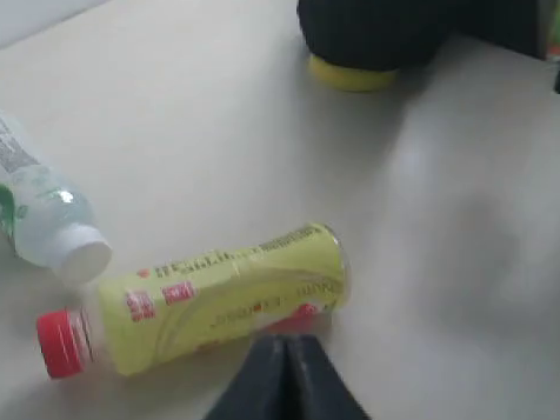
Prompt: Which direction, left or right, should a viewer glance to move from the yellow bottle seen at [217, 298] over to the yellow underside in this picture?
Response: right

Prompt: With image rows numbered from the top starting at zero, is the row number of the yellow underside larger than that of the yellow bottle seen at [217, 298]?
Response: no

Prompt: If the image is covered over from the bottom upward, is the yellow underside hidden before the white-green labelled bottle seen at [22, 195]?
Response: no

Prompt: If each object's y is its pixel distance from the top edge of the image, which is farther from zero, the yellow bottle seen at [217, 298] or the white-green labelled bottle seen at [22, 195]?
Response: the yellow bottle

Prompt: If a scanner moves across this frame right to left, which of the yellow underside or the white-green labelled bottle seen at [22, 195] gets scanned earlier?
Response: the yellow underside

Prompt: Counting the yellow bottle seen at [217, 298] and the white-green labelled bottle seen at [22, 195], how many lie further left in the image than the white-green labelled bottle seen at [22, 195]: none or one?
Response: none

